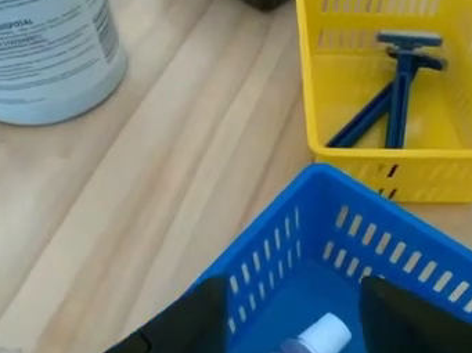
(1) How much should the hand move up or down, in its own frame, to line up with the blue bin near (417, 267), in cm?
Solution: down: 2.7
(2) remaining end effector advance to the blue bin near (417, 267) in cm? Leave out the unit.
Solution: 7.3
